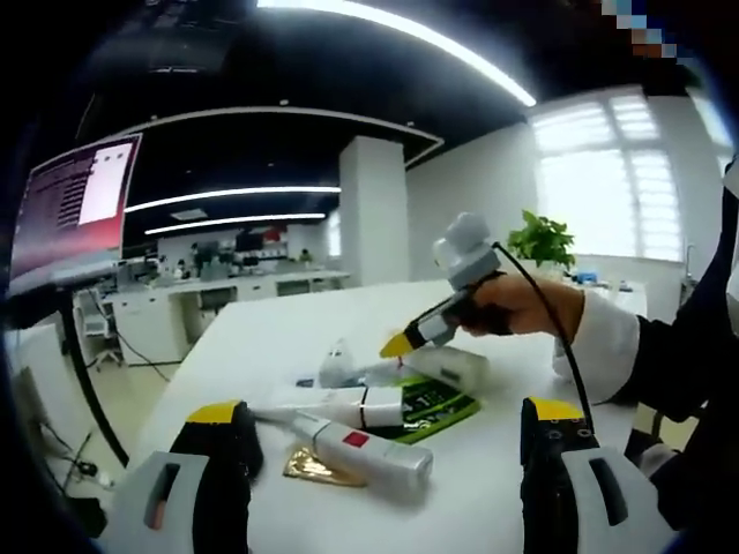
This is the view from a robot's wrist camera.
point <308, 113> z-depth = 223 cm.
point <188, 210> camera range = 411 cm.
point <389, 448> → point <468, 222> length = 24 cm.
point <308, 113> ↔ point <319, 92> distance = 36 cm.
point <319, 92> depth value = 192 cm.
